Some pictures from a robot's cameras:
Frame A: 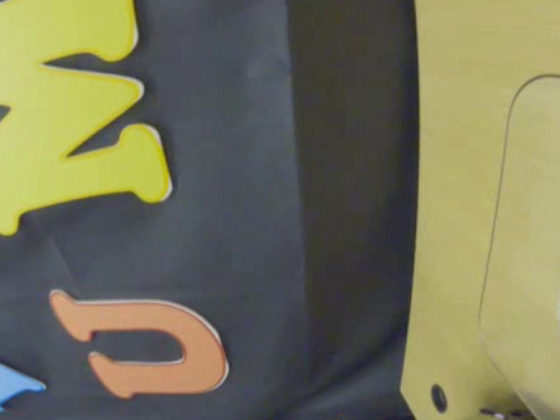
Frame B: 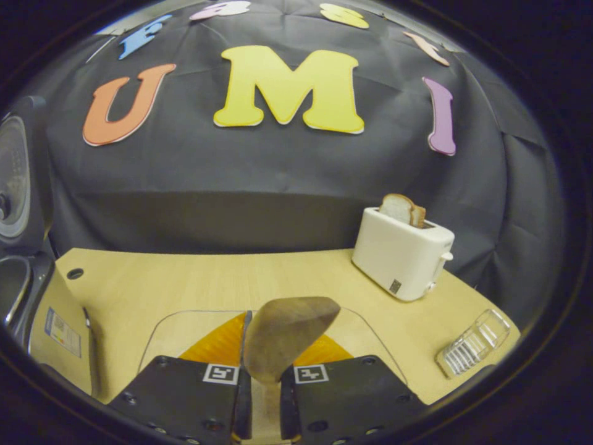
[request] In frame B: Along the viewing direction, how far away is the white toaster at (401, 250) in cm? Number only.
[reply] 36.4
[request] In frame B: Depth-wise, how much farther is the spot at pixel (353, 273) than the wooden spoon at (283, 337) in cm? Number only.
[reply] 38.4
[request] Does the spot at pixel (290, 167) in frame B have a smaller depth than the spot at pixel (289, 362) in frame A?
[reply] yes
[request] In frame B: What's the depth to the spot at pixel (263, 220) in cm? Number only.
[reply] 48.9
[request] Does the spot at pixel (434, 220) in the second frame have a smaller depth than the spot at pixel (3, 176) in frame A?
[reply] no
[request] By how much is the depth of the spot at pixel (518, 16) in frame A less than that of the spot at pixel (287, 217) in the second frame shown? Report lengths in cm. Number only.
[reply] 16.5
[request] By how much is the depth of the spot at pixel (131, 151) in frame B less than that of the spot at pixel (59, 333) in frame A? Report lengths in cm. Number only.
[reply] 26.6
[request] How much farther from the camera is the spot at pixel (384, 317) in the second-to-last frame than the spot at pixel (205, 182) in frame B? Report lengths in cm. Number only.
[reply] 32.4
